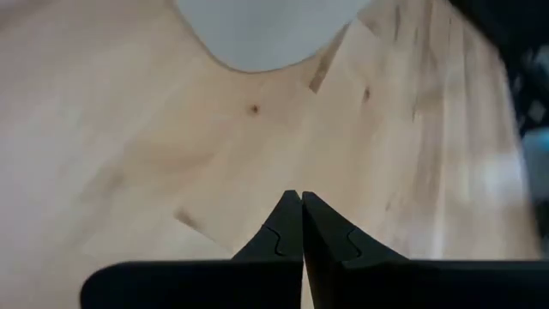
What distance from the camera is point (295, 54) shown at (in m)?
0.246

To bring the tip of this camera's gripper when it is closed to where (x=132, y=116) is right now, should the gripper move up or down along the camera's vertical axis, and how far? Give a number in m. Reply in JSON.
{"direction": "up", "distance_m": 0.042}

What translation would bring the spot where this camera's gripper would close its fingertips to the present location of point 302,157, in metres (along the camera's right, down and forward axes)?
(0.009, -0.019, 0.099)

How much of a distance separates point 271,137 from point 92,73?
11.4 cm

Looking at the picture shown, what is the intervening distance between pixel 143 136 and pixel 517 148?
1.826ft

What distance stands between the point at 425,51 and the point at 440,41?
0.072 m

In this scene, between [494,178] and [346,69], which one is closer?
[346,69]

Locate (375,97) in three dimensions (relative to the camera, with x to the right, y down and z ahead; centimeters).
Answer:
(10.3, -6.3, 28.9)

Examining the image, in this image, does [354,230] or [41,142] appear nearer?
[354,230]

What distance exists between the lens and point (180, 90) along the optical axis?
0.177m

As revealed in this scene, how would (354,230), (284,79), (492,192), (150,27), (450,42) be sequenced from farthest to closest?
(450,42), (492,192), (284,79), (150,27), (354,230)

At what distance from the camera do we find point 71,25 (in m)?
0.156

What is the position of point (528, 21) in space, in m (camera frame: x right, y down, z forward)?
(0.537, -0.289, 0.587)

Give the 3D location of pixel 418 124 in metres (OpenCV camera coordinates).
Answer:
(0.161, -0.037, 0.314)

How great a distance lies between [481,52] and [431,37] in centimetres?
18.5

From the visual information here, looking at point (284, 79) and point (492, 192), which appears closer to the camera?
point (284, 79)

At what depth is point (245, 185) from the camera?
0.177 meters

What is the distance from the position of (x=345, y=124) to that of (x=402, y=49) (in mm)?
191

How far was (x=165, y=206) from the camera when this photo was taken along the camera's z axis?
148mm

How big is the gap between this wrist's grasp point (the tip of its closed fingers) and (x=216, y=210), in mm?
70

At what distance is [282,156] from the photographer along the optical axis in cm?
20.0

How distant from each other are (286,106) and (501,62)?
599mm

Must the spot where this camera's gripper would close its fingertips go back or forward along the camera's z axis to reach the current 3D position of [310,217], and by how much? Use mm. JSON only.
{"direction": "back", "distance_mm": 29}

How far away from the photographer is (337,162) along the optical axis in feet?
0.742

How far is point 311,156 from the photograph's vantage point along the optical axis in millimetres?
214

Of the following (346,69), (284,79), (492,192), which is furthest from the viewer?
(492,192)

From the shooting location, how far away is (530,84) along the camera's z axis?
64.2 cm
